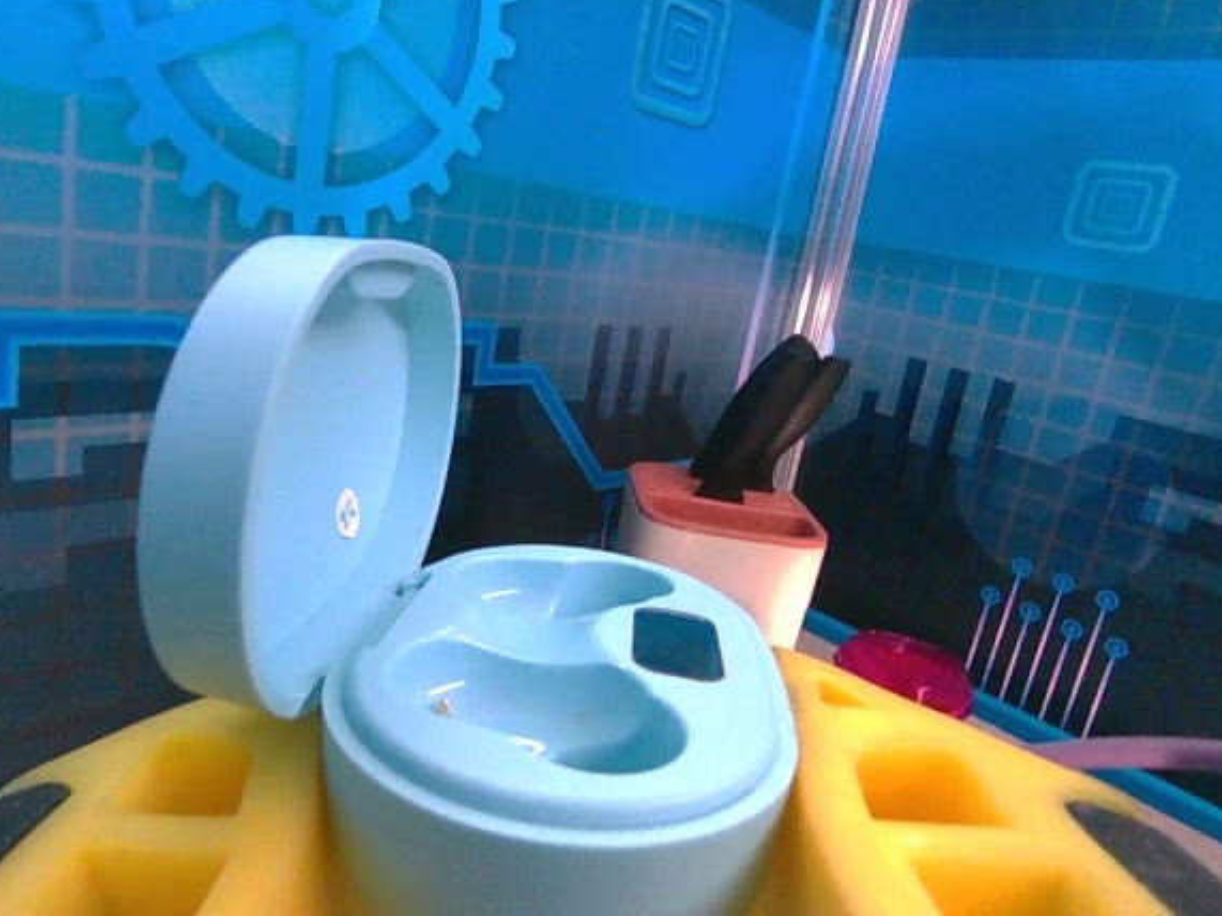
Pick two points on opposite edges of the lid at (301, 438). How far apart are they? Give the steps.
Physical size ≈ 3.6 cm
Edge pixels: (242, 700), (347, 241)
Size in the image = √((347 − 242)² + (700 − 241)²) = 471 px
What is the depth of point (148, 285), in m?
0.45
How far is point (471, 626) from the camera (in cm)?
7.7
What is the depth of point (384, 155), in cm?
53.3
